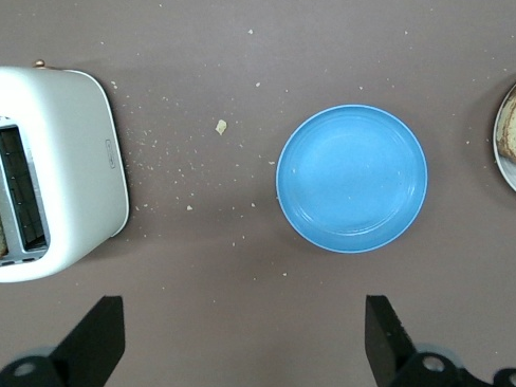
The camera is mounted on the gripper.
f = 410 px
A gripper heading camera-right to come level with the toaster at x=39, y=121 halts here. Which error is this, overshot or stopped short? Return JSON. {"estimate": "overshot"}
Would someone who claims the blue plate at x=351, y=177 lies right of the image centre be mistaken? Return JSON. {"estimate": "no"}
